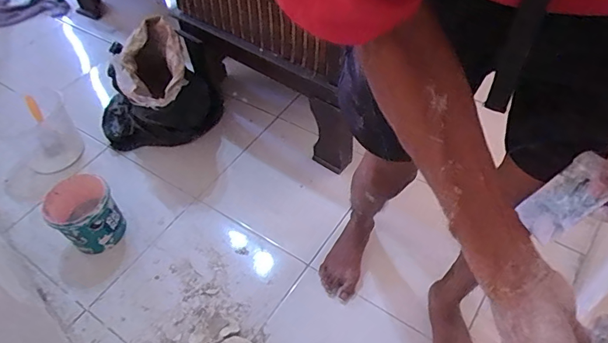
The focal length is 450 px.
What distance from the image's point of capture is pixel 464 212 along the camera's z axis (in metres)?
0.334

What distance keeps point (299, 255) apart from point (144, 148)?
657 millimetres

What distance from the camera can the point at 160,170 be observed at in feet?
4.675

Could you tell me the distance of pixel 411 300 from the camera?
106.4 centimetres

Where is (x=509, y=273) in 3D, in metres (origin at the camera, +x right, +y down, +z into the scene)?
(0.149, 0.074, 0.324)

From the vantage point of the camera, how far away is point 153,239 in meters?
1.220

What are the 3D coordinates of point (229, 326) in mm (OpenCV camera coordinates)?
(-174, 363, 1046)

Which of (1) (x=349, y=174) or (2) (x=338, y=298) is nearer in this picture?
(2) (x=338, y=298)

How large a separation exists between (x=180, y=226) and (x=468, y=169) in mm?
1036

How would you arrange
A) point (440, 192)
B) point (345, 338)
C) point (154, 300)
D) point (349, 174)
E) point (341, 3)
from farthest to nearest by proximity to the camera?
point (349, 174)
point (154, 300)
point (345, 338)
point (440, 192)
point (341, 3)

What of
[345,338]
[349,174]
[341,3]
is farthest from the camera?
[349,174]

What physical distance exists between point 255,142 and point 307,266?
47.6 centimetres

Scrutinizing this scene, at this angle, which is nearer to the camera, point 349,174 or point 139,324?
point 139,324

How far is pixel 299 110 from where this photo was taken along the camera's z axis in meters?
1.481

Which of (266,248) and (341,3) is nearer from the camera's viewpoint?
(341,3)

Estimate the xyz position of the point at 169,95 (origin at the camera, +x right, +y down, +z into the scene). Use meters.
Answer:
(-0.359, -0.202, 1.194)

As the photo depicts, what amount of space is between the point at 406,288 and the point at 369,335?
0.478 ft

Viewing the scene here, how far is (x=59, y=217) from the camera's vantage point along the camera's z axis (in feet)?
4.083

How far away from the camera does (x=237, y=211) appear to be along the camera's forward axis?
1.291m

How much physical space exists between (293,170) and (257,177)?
0.370 feet

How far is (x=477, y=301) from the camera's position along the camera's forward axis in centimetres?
102.8

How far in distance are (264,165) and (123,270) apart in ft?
1.599

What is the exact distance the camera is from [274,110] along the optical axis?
159.7 centimetres
